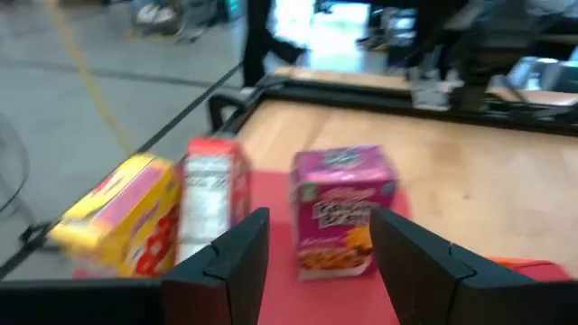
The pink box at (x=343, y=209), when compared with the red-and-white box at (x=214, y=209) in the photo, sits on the right.
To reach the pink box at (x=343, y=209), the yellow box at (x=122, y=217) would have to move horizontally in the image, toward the right.
